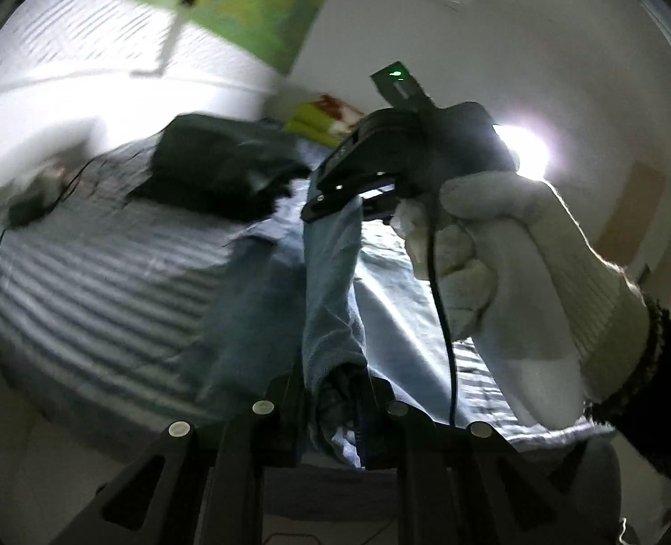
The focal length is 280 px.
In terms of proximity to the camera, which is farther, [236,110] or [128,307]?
[236,110]

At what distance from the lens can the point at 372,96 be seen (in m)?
1.691

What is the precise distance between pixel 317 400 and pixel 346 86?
2.087 metres

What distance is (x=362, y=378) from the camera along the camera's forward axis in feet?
0.303

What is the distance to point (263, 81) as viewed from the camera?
1.178 m

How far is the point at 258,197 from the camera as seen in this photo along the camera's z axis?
1.261ft

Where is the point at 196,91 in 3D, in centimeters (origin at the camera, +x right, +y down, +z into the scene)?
(-45.3, -60.0, 68.6)

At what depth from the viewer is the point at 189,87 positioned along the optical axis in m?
0.628

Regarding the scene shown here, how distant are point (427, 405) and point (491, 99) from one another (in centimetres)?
230.3

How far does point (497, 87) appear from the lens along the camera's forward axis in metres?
1.524

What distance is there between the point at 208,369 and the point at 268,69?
58.72 inches

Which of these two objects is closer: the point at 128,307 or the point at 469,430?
the point at 469,430

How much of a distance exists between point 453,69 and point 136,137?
2.070 metres

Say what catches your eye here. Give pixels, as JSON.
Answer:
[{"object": "bright lamp", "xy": [522, 155]}, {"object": "large blue denim garment", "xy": [328, 272]}]

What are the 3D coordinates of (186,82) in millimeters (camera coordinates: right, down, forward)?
(-438, -569, 592)

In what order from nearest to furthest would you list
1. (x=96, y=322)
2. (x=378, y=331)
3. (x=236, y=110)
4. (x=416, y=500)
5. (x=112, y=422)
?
1. (x=416, y=500)
2. (x=112, y=422)
3. (x=96, y=322)
4. (x=378, y=331)
5. (x=236, y=110)

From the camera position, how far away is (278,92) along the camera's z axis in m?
1.605

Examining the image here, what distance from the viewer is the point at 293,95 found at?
66.55 inches
